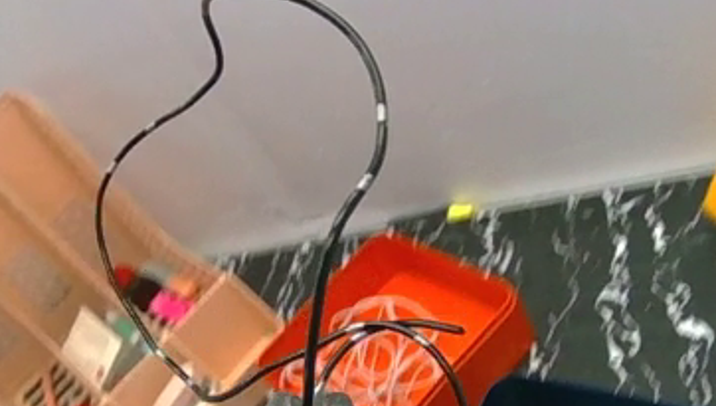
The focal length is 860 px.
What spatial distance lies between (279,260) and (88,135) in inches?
10.05

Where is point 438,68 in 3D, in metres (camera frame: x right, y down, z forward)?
(0.073, -0.120, 0.806)

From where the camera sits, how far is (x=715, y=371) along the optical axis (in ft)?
2.061

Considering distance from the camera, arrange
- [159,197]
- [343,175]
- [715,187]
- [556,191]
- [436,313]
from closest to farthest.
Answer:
[715,187] < [436,313] < [556,191] < [343,175] < [159,197]

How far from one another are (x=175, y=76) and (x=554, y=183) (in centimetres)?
39.2

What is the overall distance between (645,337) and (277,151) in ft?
1.409

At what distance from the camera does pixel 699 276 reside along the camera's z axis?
0.698m

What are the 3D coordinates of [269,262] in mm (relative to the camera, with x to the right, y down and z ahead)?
(-100, 69, 970)

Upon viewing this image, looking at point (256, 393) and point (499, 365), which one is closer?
point (499, 365)

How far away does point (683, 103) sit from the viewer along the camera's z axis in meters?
0.771

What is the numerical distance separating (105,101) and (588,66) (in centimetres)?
49.6

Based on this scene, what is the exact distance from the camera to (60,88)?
929 mm

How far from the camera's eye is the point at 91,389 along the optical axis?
0.873m

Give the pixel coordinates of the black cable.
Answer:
(380, 119)

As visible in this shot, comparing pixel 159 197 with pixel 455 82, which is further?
pixel 159 197

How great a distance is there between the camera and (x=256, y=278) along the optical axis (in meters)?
0.962

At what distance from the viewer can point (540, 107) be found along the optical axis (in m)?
0.809

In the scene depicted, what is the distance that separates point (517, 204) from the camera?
857 mm
